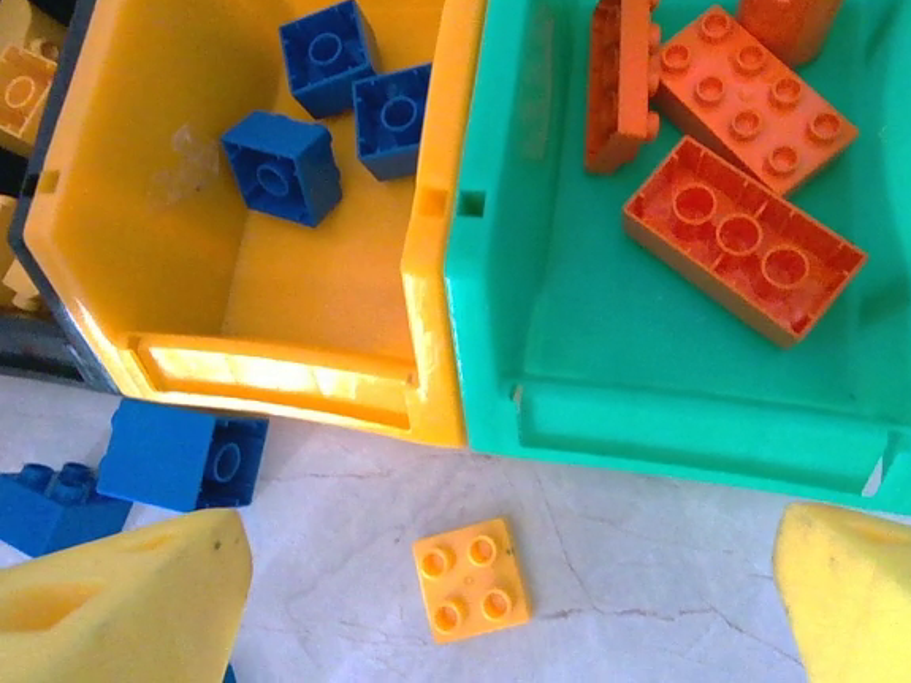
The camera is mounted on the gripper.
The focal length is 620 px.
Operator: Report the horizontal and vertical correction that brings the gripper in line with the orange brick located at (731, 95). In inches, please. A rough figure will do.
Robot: Translate 3 in to the right and 2 in up.
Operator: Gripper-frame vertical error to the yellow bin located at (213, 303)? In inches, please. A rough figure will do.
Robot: In gripper coordinates, the vertical correction needed to align with the yellow bin located at (213, 303) is 1 in down.
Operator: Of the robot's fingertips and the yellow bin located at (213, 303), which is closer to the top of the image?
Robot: The yellow bin located at (213, 303) is closer to the top edge than the robot's fingertips.
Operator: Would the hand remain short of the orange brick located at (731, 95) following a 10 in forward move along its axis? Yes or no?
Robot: no
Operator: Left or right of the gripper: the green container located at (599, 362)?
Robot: Right, judging by the image.
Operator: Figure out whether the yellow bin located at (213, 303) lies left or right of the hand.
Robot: That's left.
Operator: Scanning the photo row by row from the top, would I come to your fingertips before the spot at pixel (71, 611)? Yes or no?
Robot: Yes.
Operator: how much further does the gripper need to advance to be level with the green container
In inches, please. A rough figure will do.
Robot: Looks like 4 in.
